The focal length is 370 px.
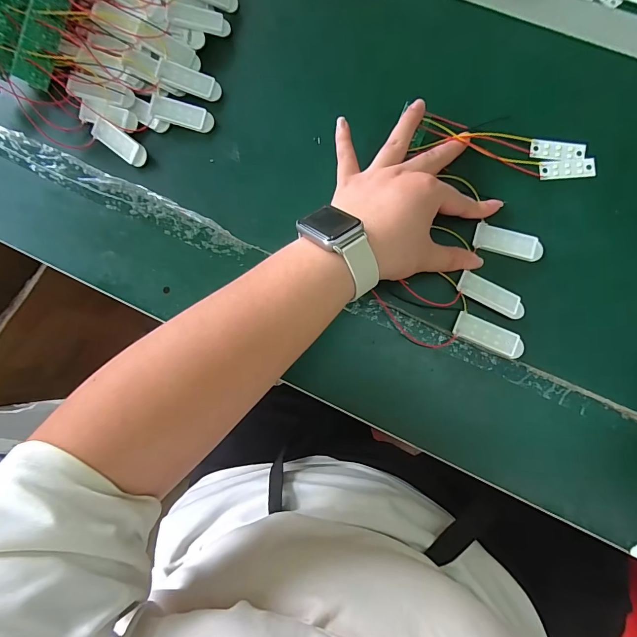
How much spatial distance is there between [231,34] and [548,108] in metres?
0.31

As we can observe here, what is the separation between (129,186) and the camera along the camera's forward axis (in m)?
0.35

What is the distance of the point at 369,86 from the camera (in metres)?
0.35

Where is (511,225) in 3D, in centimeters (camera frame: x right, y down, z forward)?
(16.7, -8.1, 32.1)

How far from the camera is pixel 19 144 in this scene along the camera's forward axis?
37.0 centimetres

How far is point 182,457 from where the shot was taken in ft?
0.77

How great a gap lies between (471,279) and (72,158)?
1.297 ft

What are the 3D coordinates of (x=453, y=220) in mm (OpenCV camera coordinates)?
(116, -85, 319)

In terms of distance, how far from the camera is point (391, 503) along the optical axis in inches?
13.51

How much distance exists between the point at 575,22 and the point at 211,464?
590 mm

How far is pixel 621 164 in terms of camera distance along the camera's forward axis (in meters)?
0.32

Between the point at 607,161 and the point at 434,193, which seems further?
the point at 607,161

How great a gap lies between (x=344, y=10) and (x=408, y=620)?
0.51 metres

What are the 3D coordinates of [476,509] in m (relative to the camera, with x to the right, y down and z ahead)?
(0.148, 0.179, 0.348)

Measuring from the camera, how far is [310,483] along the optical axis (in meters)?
0.36

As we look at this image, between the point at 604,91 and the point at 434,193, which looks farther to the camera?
the point at 604,91

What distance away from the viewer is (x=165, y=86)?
13.86 inches

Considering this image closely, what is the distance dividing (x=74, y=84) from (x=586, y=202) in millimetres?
476

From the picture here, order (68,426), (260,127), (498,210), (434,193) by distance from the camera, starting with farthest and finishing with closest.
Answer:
(260,127) → (498,210) → (434,193) → (68,426)

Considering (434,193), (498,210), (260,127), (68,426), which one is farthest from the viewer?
(260,127)

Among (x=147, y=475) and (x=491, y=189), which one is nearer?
(x=147, y=475)

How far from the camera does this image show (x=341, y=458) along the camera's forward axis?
1.368 feet

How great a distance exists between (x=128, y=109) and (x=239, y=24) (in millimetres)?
140
